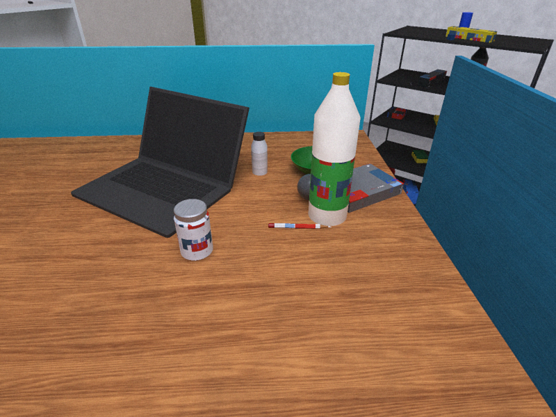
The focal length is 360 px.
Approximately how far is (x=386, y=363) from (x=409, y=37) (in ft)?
4.587

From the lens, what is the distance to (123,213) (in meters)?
0.809

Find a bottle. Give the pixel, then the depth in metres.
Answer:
[259,154], 0.943 metres

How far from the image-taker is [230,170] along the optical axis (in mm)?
898

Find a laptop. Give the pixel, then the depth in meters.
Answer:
[173, 160], 0.979 meters

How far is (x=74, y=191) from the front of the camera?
885mm

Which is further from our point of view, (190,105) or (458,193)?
(458,193)

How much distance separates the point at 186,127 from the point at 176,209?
36.8cm

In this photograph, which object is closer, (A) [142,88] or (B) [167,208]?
(B) [167,208]

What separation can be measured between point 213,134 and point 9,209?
505 millimetres

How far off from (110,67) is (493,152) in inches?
44.85

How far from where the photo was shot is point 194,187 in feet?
2.950

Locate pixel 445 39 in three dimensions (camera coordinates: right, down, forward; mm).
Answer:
(670, -675, 1445)

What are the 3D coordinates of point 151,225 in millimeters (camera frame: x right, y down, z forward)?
(-271, 36, 774)

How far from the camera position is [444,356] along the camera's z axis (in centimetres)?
53.5

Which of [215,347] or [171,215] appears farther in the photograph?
[171,215]

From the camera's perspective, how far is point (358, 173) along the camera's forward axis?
0.925 meters

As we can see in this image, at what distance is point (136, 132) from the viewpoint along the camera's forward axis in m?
1.242

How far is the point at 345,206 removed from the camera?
781 millimetres

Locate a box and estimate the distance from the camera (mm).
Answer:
(371,187), 869 mm
